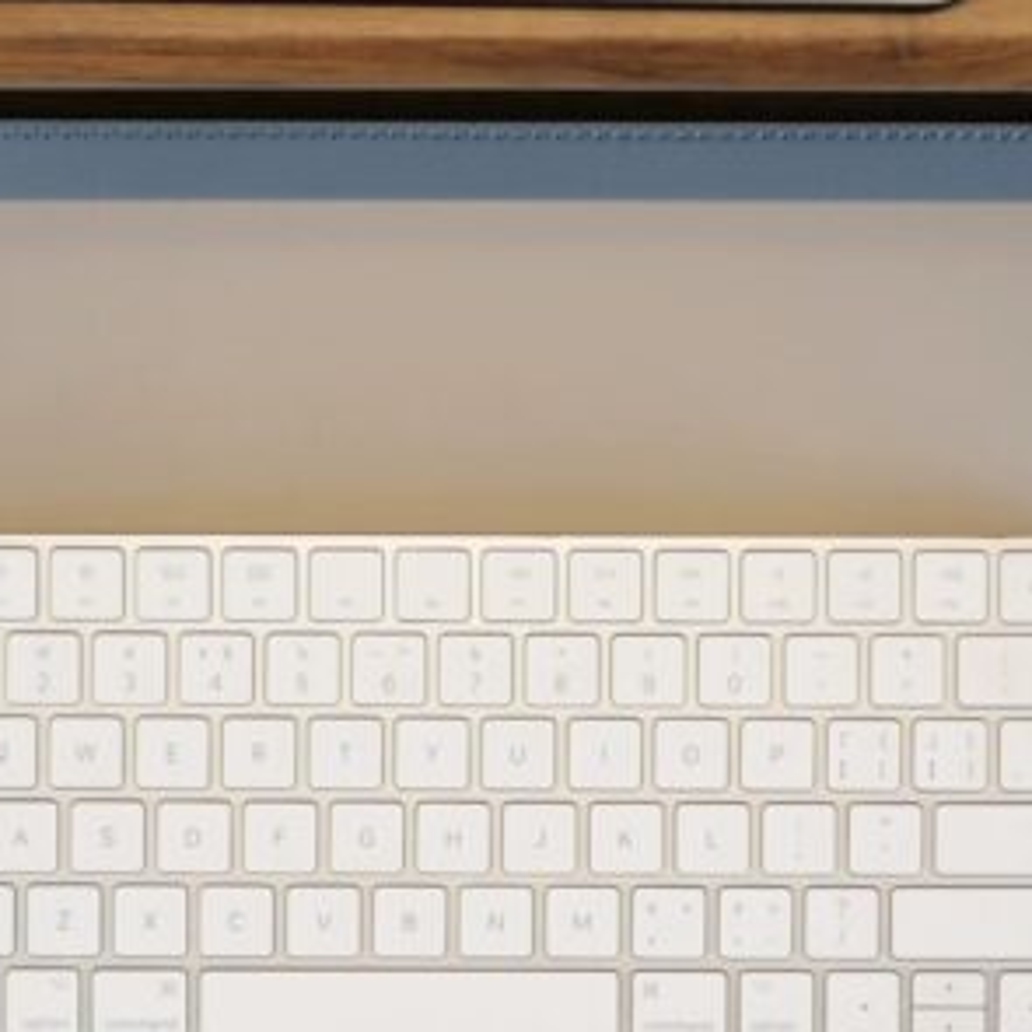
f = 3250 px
(1) camera to the shift key at pixel (981,925) distance pls
A rough figure will do.
Solution: 29 inches.
(2) How far away does the function key row at pixel (442,585) sit from the point where this was shot? A rough figure will do.
Solution: 29 inches.
(3) Find the distance between the keyboard key at pixel (411,1009) and the camera. A rough figure will do.
Solution: 29 inches.
(4) distance the shift key at pixel (981,925) and the function key row at pixel (442,585)
A rough figure will do.
Solution: 6 inches.
